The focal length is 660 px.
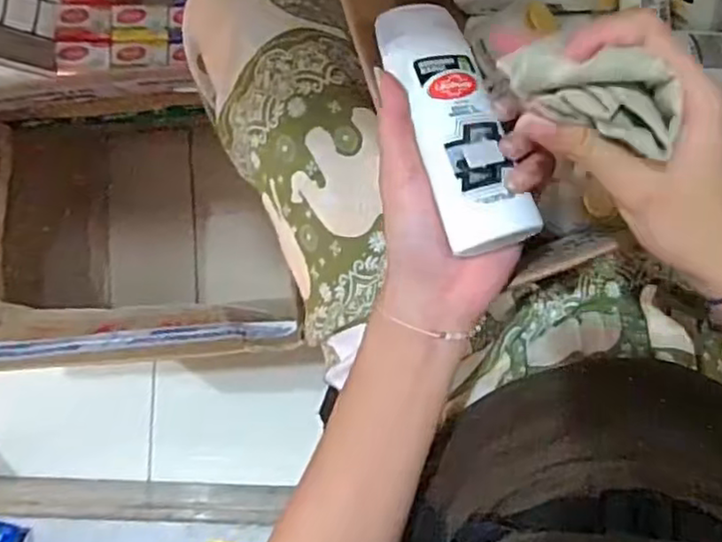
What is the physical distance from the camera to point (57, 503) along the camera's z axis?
1.16 m

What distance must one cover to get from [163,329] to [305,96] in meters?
0.47

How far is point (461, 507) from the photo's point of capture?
0.37 m

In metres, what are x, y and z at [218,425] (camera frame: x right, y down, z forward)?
(-0.214, 0.243, 1.232)

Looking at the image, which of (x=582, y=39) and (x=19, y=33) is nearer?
(x=582, y=39)

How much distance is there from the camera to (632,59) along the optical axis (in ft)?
0.71

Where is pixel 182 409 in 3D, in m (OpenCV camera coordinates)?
(-0.266, 0.211, 1.216)

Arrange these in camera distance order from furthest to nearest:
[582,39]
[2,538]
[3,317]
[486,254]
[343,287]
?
1. [2,538]
2. [3,317]
3. [343,287]
4. [486,254]
5. [582,39]

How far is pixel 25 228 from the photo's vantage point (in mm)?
1023

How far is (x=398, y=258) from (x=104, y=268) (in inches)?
37.28

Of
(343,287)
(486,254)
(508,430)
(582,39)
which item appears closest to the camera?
(582,39)

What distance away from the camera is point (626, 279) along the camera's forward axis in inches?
18.41

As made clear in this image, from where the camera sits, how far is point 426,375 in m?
0.34

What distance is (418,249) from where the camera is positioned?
31.7cm

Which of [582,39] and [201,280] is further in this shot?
[201,280]

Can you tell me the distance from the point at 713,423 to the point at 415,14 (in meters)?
0.28

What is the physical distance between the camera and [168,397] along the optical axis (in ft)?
3.97

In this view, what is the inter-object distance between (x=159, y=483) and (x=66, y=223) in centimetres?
43.0

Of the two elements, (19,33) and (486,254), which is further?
(19,33)

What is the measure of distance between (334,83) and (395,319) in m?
0.20

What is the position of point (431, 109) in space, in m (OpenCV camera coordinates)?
(0.035, -0.079, 0.314)

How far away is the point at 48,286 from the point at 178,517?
37.3cm

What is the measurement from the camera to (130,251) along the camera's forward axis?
1.18 m
